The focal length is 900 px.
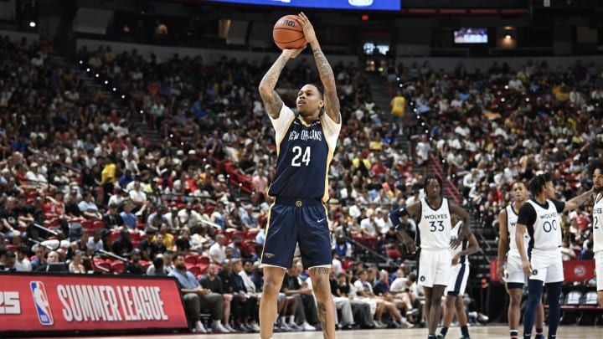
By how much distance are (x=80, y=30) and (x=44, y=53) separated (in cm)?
356

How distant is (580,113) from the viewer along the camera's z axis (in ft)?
106

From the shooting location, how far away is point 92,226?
18.8 meters

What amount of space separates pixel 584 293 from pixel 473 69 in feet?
61.2

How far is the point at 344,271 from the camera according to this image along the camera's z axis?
20359 millimetres

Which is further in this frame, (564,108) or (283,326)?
(564,108)

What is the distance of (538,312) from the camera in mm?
11359

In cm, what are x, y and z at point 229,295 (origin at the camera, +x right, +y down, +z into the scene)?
(-137, 241, 1714)

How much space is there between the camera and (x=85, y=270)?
1596cm

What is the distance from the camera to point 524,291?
20156mm

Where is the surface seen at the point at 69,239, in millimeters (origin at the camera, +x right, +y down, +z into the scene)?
(-4554, 1379, 17609)

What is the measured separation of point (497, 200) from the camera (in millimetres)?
25484

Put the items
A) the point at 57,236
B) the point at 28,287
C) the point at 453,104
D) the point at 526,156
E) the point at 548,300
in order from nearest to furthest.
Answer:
the point at 548,300, the point at 28,287, the point at 57,236, the point at 526,156, the point at 453,104

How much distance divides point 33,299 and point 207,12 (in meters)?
21.3

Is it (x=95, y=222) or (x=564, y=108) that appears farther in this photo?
(x=564, y=108)

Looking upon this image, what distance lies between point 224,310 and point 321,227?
996 centimetres

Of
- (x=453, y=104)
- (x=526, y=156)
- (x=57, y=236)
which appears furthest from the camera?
(x=453, y=104)

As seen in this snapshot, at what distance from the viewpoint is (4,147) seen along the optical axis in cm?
2131

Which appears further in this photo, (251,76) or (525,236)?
(251,76)

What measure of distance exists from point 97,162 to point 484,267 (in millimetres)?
9824

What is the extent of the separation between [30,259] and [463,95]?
71.1 ft

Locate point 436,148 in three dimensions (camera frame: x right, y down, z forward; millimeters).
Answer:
(4504, -697, 29922)

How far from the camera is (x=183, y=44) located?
35.2 meters
